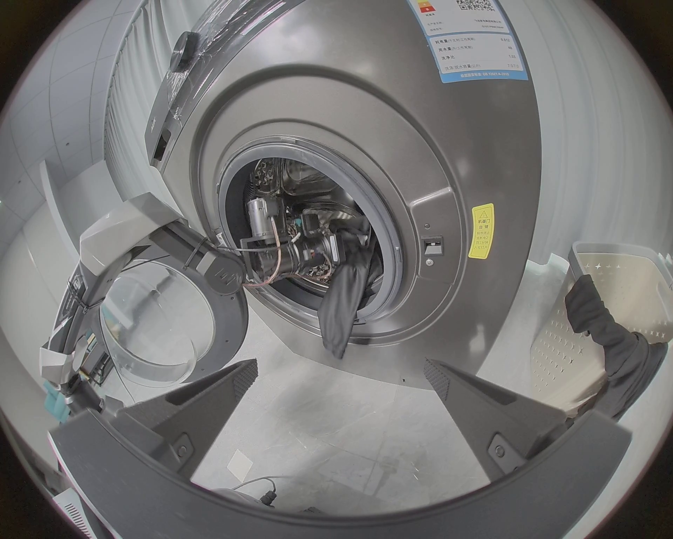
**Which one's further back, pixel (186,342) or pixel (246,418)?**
pixel (246,418)

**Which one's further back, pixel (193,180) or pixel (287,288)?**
pixel (287,288)

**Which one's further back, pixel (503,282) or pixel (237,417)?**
pixel (237,417)

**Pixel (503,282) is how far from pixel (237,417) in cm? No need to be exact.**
85 centimetres

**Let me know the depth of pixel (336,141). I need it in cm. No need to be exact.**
15 centimetres

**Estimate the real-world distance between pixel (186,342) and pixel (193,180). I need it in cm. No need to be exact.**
37 centimetres

